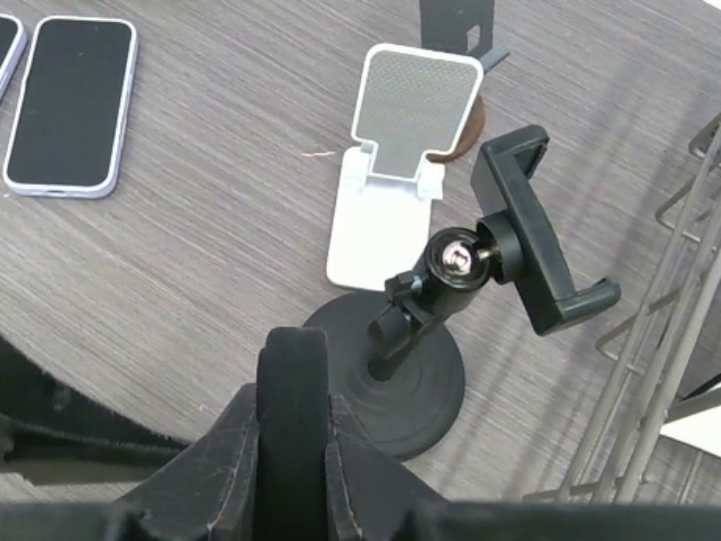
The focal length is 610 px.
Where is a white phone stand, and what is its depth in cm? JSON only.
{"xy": [418, 93], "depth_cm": 34.2}
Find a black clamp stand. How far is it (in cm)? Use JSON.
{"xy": [390, 338], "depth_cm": 24.8}
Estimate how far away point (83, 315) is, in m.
0.39
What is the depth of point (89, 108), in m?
0.43
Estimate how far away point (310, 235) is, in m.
0.42
